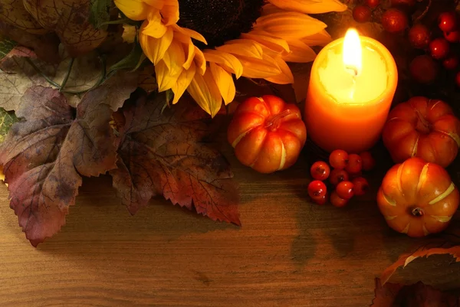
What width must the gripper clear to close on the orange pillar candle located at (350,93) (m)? around 0.055 metres
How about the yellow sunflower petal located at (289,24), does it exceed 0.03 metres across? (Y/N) N
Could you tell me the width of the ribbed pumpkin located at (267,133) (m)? around 0.052 metres
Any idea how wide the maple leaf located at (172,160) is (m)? around 0.110 metres
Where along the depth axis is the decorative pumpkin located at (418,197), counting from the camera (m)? around 0.631 metres
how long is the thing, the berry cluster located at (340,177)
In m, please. around 0.049 metres
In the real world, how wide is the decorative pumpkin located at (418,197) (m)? around 0.050 metres
